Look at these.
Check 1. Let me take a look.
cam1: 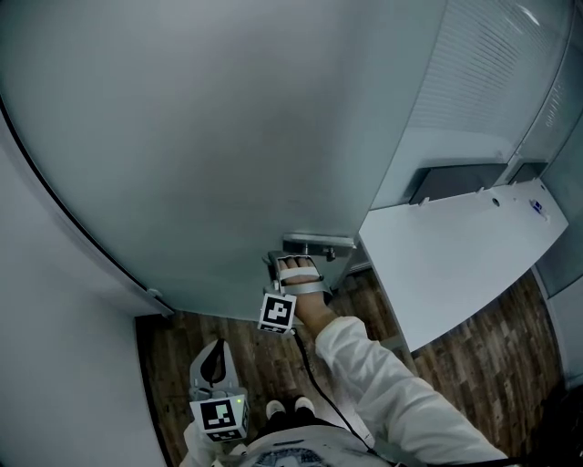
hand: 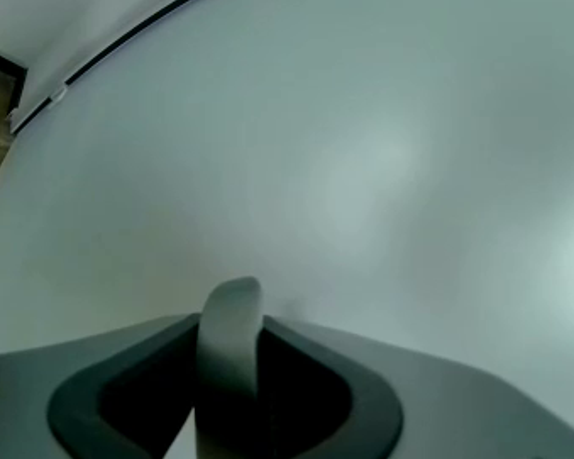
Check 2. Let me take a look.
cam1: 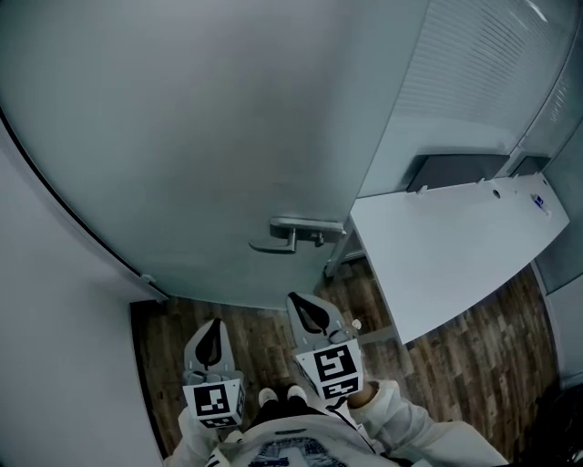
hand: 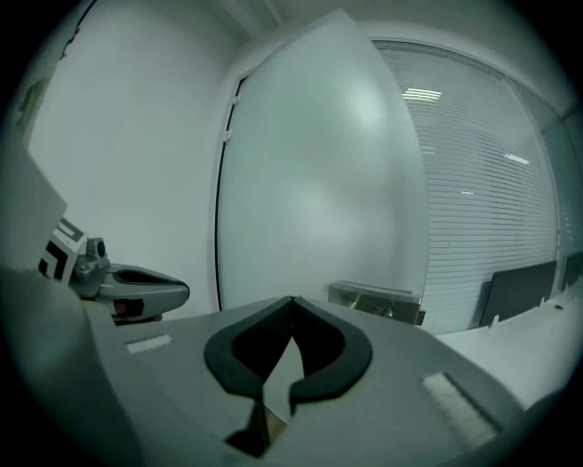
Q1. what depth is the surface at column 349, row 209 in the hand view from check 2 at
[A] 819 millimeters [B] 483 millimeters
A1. B

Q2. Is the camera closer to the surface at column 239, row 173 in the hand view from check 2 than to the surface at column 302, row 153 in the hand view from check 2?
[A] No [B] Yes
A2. A

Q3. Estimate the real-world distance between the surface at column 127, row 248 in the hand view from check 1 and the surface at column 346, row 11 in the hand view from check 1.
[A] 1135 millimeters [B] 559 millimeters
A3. B

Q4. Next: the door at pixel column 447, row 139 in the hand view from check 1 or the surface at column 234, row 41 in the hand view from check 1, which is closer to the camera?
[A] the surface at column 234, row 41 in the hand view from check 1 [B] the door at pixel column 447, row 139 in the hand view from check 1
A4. B

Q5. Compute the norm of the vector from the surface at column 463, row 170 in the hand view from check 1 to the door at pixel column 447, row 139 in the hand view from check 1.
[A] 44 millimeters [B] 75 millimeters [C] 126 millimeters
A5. A

